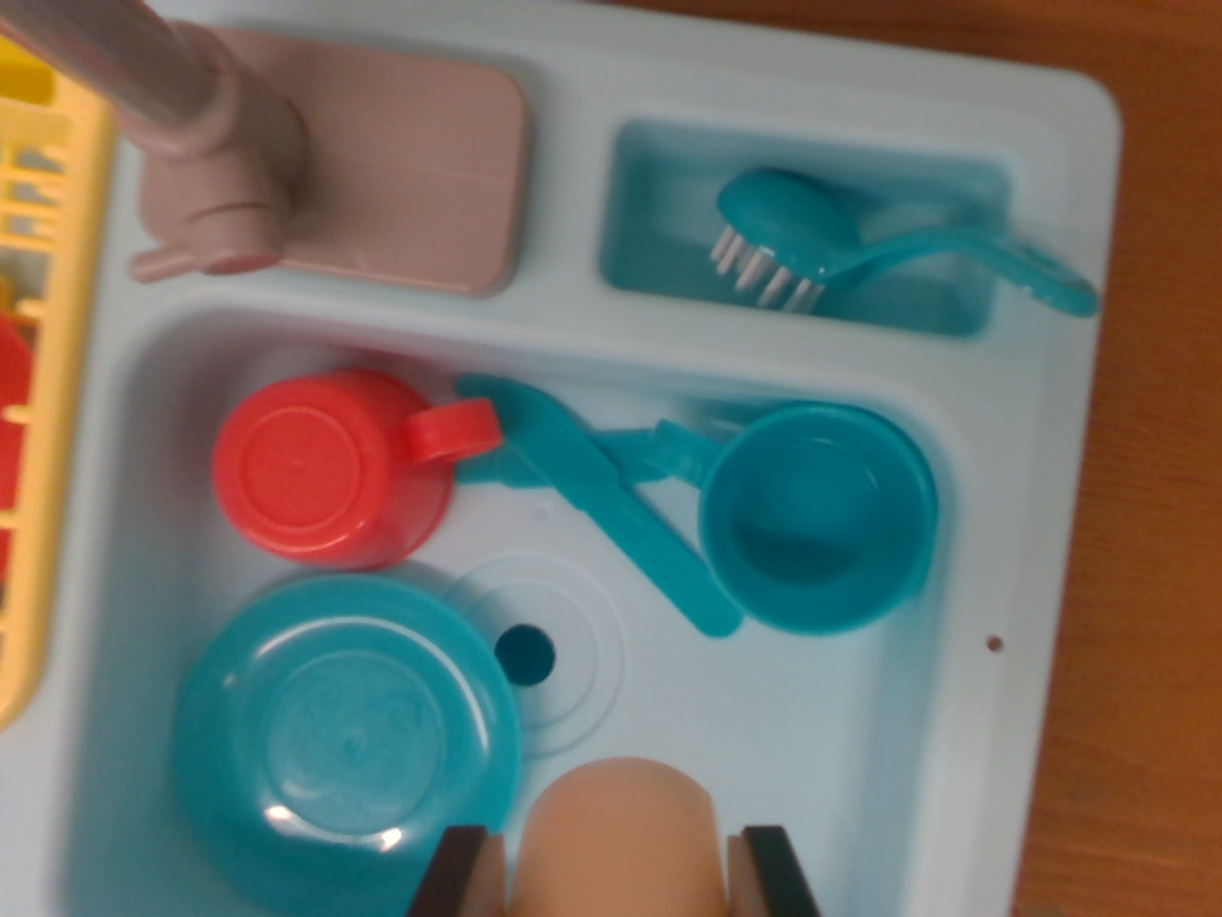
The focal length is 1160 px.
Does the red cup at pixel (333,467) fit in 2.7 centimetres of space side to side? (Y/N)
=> N
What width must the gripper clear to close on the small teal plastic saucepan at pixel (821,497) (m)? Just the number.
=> 0.058
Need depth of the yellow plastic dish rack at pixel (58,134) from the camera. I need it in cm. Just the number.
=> 28.4
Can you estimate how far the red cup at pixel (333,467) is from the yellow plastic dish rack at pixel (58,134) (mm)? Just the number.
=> 102
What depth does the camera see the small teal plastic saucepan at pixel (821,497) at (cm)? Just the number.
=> 32.9
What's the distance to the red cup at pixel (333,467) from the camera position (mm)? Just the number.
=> 294
